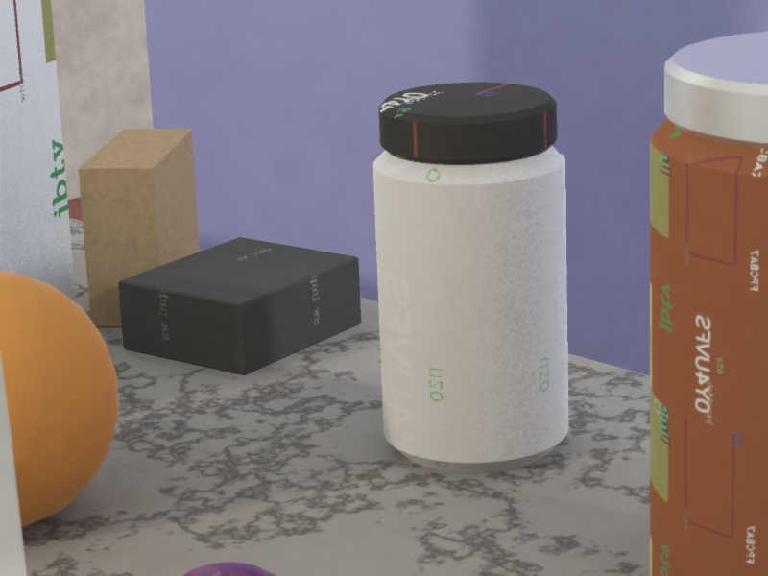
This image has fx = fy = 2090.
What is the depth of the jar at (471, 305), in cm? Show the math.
Actual size ≈ 12.3 cm
Endpoints: (467, 82), (475, 472)
Apparent size = √((475 − 467)² + (472 − 82)²) = 390 px
Depth = focal length × actual size / apparent size = 2090 × 12.3 / 390 = 65.9 cm
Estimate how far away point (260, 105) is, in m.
1.116
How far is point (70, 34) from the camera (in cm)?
390.8
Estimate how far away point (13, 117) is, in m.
0.755
